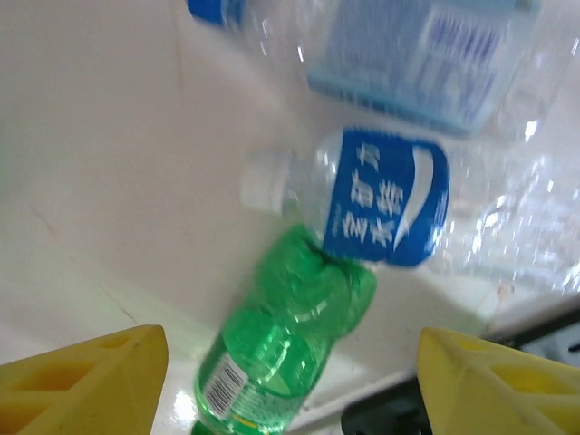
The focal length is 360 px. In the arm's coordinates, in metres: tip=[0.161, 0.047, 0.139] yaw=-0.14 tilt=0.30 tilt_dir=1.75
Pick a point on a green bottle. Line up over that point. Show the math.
Green bottle: at (309, 298)
Spot straight below the gripper: (308, 256)
Offset right in the image ≈ 0.001 m
Offset up in the image ≈ -0.018 m
Image right, in the arm's axes = (cos(yaw), sin(yaw)) = (cos(-0.14), sin(-0.14)) = (0.990, -0.140)
Image up, in the arm's axes = (-sin(yaw), cos(yaw)) = (0.140, 0.990)
Move = offset right × image right + offset up × image up = 0.001 × (0.990, -0.140) + (-0.018) × (0.140, 0.990) = (-0.002, -0.018) m
New position = tip + move = (0.161, 0.047) + (-0.002, -0.018) = (0.159, 0.029) m
Length of the move = √((-0.002)² + (-0.018)²) = 0.018 m
Lined up already (within 0.02 m)? 0.018 < 0.02, so yes
